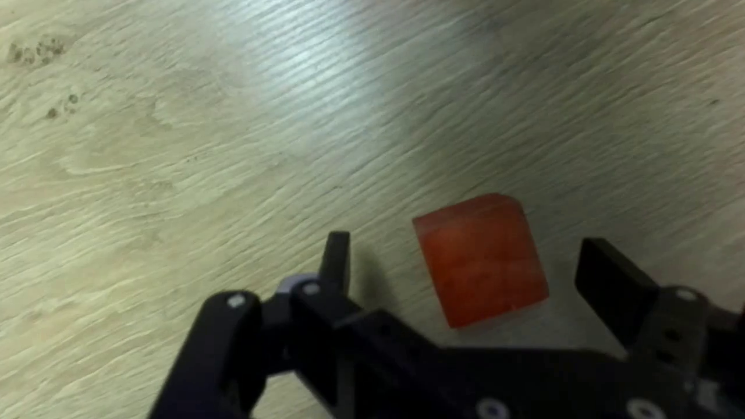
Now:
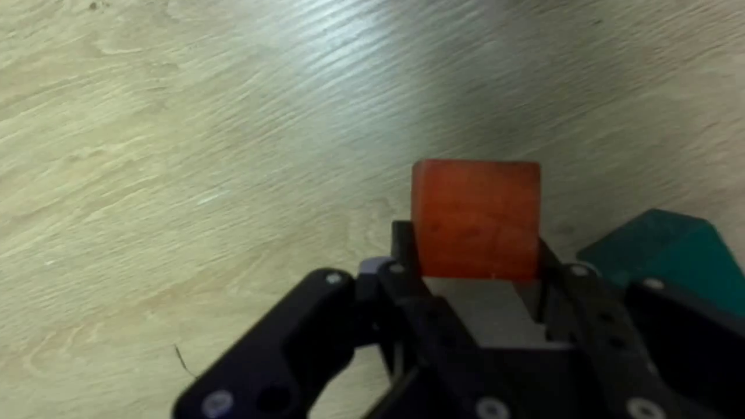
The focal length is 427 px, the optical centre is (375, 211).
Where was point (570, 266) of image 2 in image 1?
on the gripper
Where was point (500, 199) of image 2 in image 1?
moved
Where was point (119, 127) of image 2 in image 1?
[97, 270]
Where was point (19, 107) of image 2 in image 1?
out of view
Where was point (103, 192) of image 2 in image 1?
[79, 357]
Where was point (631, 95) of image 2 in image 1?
out of view
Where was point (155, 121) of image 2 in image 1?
[146, 260]
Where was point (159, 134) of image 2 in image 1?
[152, 276]
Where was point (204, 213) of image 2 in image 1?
hidden
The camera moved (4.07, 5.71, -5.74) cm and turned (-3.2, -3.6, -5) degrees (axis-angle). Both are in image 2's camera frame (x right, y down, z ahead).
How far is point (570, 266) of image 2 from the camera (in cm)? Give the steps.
In image 1: it moves with the camera, so can't triangulate
Depth by eye ≈ 12.8 cm
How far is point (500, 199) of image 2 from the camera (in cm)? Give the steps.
In image 1: it moved, so can't triangulate
Depth by eye ≈ 14.8 cm
